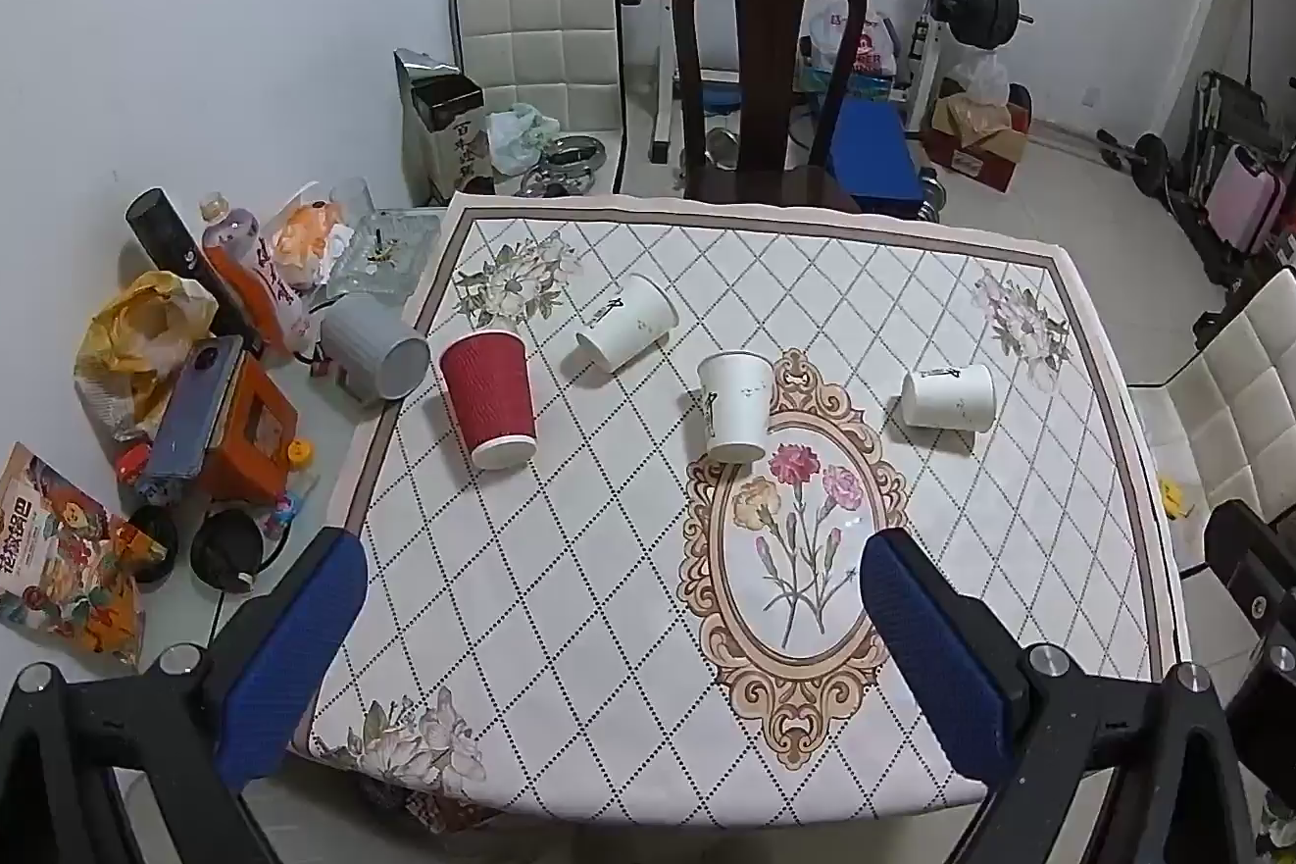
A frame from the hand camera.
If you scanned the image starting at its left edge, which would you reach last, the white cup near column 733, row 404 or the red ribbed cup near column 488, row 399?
the white cup
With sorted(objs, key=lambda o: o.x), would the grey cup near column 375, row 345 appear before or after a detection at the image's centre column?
before
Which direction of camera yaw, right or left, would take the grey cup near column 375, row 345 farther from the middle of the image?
right
